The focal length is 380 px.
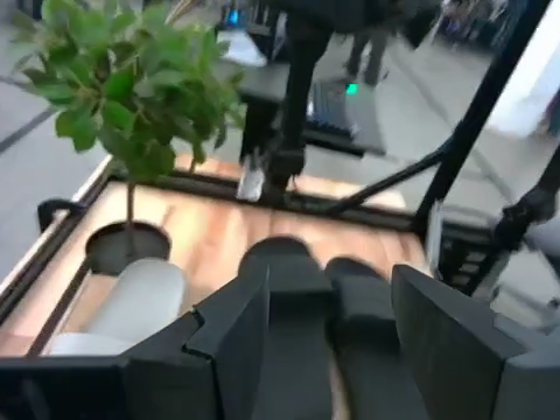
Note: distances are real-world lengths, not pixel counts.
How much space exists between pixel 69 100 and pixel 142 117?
63 millimetres

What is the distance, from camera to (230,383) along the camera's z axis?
0.219 ft

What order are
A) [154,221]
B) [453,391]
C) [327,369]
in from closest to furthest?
[453,391]
[327,369]
[154,221]

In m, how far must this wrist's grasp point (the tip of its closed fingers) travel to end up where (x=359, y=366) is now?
0.304

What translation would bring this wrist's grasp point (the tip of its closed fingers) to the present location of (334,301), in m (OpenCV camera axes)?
(0.046, 0.082, 0.309)

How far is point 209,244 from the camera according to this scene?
0.673m

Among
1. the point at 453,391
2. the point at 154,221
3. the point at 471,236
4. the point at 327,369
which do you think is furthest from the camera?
the point at 471,236

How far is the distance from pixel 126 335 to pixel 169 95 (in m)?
0.235

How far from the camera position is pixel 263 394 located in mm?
336

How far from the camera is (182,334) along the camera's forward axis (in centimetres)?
6.5

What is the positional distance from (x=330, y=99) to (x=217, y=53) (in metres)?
0.762

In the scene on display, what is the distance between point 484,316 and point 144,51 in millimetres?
357

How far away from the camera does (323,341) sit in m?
0.388

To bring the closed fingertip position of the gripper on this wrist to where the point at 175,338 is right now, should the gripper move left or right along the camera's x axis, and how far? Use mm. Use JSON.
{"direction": "left", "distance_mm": 33}

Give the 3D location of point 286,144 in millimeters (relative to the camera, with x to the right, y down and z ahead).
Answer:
(13, -129, 742)

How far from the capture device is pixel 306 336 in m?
0.384

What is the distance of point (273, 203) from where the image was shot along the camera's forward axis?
0.798m

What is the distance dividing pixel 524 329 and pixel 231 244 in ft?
2.084

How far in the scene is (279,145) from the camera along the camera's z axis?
0.745 meters

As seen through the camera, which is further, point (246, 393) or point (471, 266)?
point (471, 266)

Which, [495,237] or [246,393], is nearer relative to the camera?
[246,393]

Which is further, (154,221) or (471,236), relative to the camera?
(471,236)

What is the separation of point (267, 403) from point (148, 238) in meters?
0.304

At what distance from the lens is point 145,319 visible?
1.242 ft

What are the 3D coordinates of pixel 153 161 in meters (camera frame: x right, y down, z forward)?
(-0.134, -0.051, 0.408)

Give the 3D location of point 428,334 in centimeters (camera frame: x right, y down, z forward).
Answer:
(3.3, 2.7, 8.1)

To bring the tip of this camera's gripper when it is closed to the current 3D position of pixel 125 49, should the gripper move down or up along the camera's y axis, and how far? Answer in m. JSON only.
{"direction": "up", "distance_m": 0.159}
